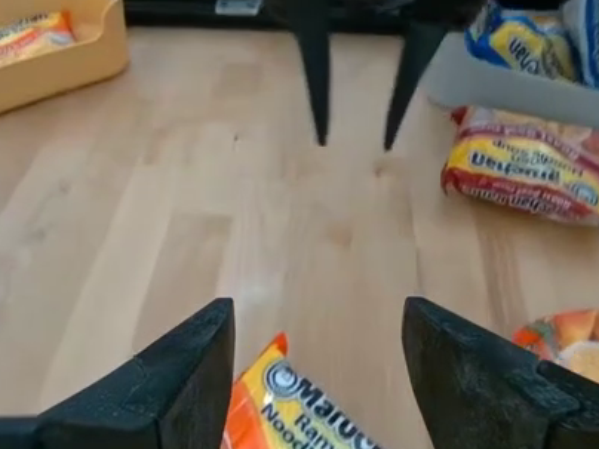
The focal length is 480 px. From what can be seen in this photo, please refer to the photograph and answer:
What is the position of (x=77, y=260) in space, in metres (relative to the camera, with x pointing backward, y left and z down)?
(-0.346, 0.164, 0.026)

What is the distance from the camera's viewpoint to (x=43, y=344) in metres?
0.302

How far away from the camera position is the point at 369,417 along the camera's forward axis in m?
0.277

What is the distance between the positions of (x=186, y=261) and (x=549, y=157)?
283 millimetres

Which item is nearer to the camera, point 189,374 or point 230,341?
point 189,374

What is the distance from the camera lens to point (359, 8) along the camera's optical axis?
0.549m

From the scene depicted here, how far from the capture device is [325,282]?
1.105 ft

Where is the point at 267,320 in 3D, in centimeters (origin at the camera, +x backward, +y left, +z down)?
(-31.6, 2.1, 6.4)

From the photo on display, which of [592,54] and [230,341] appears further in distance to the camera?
[592,54]

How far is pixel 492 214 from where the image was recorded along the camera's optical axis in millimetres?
380

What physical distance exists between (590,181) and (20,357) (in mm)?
415

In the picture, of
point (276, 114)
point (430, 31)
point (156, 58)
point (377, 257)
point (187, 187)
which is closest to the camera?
point (430, 31)

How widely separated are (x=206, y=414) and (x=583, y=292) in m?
0.331

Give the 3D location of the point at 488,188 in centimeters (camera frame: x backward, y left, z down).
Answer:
(-35.9, -13.8, -2.6)

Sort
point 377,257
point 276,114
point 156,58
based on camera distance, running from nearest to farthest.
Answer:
1. point 377,257
2. point 276,114
3. point 156,58

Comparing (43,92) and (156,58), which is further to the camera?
(156,58)

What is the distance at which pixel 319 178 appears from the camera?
40.3 cm

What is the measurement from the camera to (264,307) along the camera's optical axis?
32.3 centimetres

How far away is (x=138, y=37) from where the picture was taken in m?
0.547

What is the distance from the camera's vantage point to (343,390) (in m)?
0.286

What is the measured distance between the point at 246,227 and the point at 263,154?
0.083 meters

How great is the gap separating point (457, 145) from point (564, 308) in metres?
0.141

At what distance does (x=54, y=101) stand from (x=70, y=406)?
0.487 m
